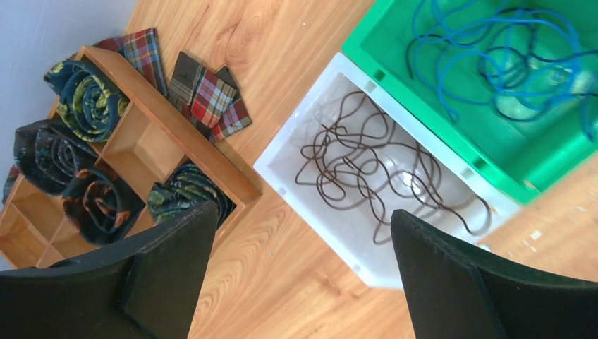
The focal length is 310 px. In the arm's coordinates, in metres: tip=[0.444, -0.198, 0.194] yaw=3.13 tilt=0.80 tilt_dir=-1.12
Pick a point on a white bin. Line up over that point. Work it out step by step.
White bin: pixel (345, 227)
Where the gripper would land: (374, 166)
Gap right in the image ≈ -0.012 m
Gap up in the image ≈ -0.050 m
Image right, in the arm's axes = (cos(yaw), sin(yaw)) = (cos(3.13), sin(3.13)) = (-1.000, 0.012)
Image up, in the arm's axes = (-sin(yaw), cos(yaw)) = (-0.012, -1.000)
Move = gap right · image right + gap up · image up = -0.012 · (-1.000, 0.012) + (-0.050) · (-0.012, -1.000) = (0.013, 0.050) m
Target = tip + move = (0.444, -0.198) + (0.013, 0.050) = (0.457, -0.148) m
Length of the move = √(0.013² + 0.050²) = 0.052 m
Lined up to begin with (within 0.02 m)? 0.052 ≥ 0.02, so no
